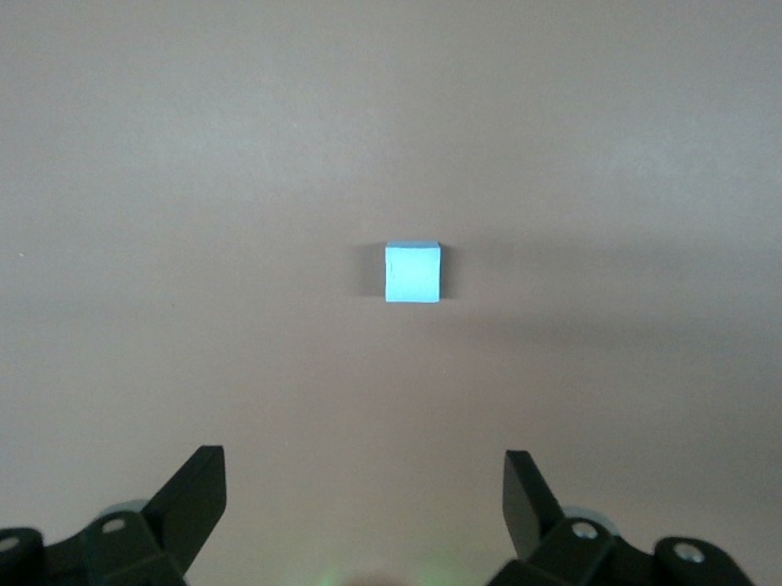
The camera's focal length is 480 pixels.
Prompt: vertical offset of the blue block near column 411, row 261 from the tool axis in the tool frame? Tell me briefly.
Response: Go 71 millimeters up.

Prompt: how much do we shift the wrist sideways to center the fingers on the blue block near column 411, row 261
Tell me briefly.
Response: 28 millimeters right, roughly.

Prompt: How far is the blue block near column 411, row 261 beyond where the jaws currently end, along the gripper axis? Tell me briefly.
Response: Approx. 364 millimeters.

